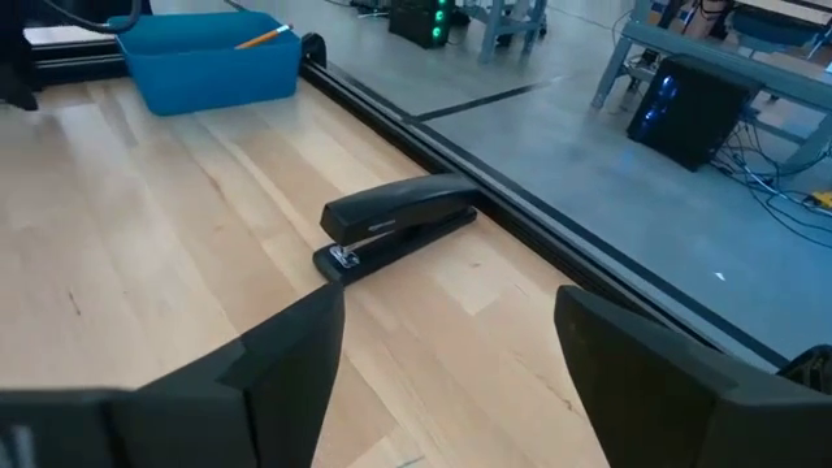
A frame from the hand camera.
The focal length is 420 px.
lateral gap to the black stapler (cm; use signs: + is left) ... 2.8
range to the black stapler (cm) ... 31.7
